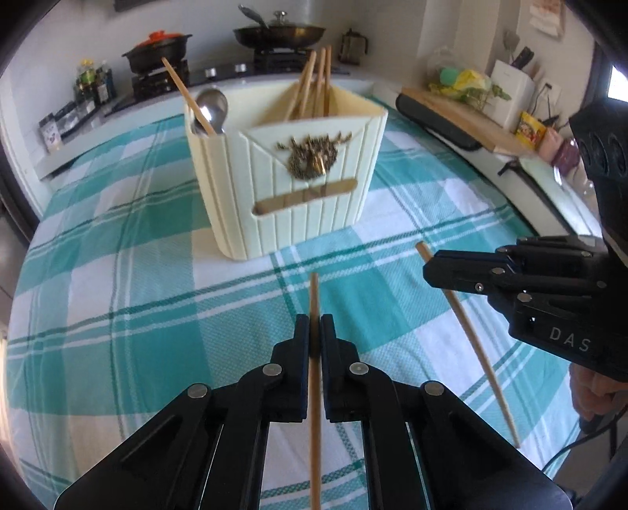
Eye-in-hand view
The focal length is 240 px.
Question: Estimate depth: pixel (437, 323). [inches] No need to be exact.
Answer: 8 inches

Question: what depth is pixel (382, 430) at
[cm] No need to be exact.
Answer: 5 centimetres

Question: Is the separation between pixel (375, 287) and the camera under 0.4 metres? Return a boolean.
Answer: true

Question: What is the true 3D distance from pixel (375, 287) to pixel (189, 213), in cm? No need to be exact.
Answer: 22 centimetres

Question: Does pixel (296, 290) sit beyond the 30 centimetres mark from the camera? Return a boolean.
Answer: false

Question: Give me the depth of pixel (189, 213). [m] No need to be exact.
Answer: 0.25 metres

